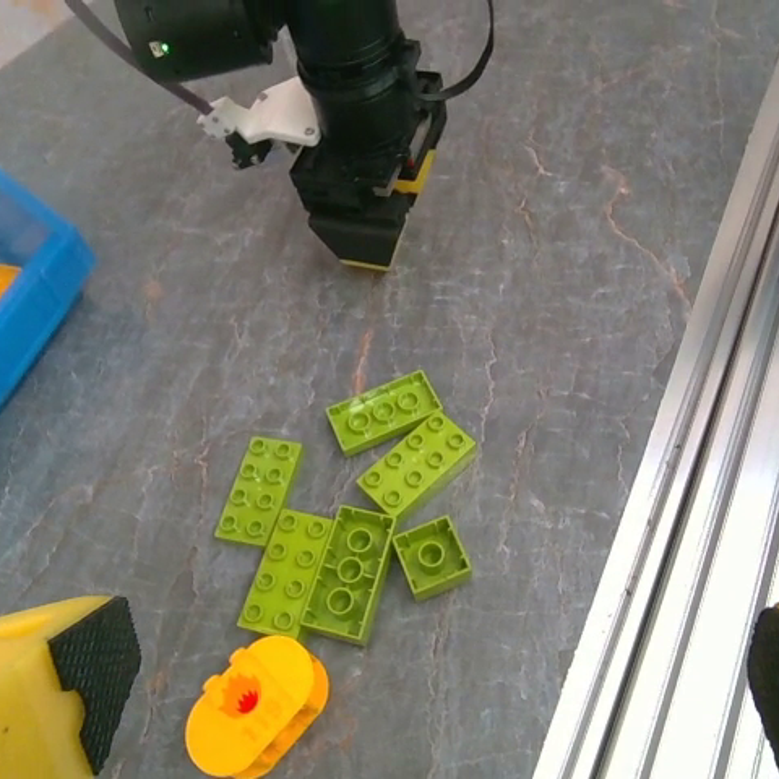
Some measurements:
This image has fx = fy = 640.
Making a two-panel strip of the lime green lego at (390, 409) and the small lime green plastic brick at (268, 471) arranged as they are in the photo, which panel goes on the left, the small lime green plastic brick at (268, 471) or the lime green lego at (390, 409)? The small lime green plastic brick
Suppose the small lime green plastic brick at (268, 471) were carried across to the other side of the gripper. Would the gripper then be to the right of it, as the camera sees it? No
